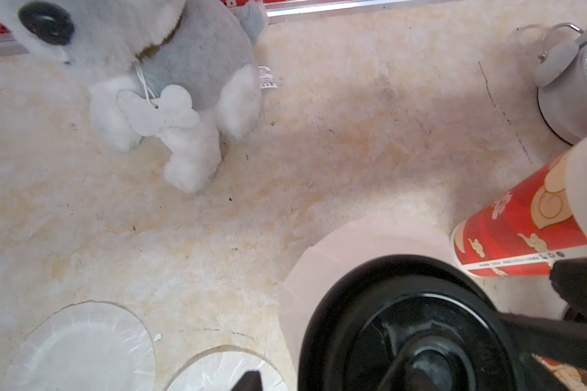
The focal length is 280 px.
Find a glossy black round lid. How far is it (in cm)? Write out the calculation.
Pixel: (405, 314)
Edges: (299, 368), (514, 361)
Span in the image = sqrt((514 - 299)**2 + (368 - 361)**2) = 215 px
True span ~ 7.4 cm
Distance from the camera = focal length * true span / span in the image = 280 * 7.4 / 215 = 9.6 cm
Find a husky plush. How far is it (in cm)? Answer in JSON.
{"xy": [141, 39], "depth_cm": 16.5}
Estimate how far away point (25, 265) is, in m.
0.259
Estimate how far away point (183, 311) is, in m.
0.263
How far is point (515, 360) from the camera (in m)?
0.096
